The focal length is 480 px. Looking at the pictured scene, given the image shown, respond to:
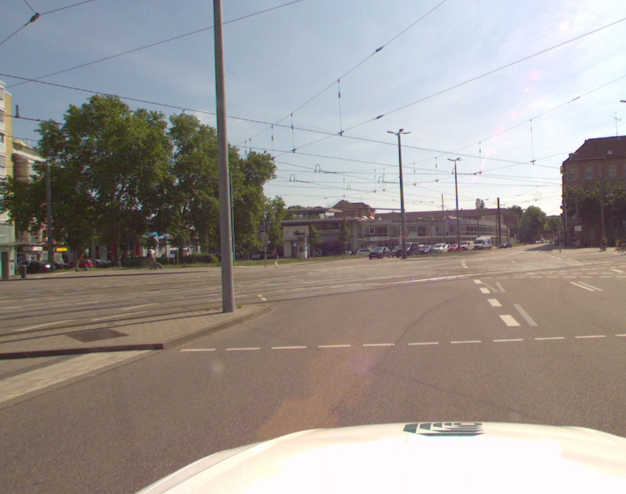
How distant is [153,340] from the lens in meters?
8.49

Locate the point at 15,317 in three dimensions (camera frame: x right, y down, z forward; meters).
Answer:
(-7.46, 1.80, 15.14)

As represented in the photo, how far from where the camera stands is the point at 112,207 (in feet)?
201

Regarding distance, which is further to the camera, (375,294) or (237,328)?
(375,294)

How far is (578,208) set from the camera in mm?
63892

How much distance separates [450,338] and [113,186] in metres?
63.6

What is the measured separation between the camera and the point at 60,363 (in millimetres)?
7929

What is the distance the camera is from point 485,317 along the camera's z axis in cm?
964

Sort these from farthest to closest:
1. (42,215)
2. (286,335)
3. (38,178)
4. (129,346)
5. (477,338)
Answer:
(38,178) → (42,215) → (286,335) → (129,346) → (477,338)

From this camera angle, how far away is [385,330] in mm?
8870

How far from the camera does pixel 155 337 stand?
8.98 metres

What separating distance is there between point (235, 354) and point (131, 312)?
25.1 feet

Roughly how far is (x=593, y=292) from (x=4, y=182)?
7196 centimetres

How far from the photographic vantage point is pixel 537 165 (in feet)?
77.3

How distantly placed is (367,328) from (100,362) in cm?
419

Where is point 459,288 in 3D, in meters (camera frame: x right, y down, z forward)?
(5.04, 1.41, 15.83)

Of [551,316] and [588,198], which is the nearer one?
[551,316]

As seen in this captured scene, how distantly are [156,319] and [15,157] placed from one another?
72.3m

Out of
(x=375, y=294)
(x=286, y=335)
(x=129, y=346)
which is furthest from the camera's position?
(x=375, y=294)

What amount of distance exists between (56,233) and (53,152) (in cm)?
975

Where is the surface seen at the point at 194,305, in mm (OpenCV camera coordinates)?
(-3153, 1651, 15202)

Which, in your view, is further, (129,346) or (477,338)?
(129,346)

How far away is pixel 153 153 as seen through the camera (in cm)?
5842
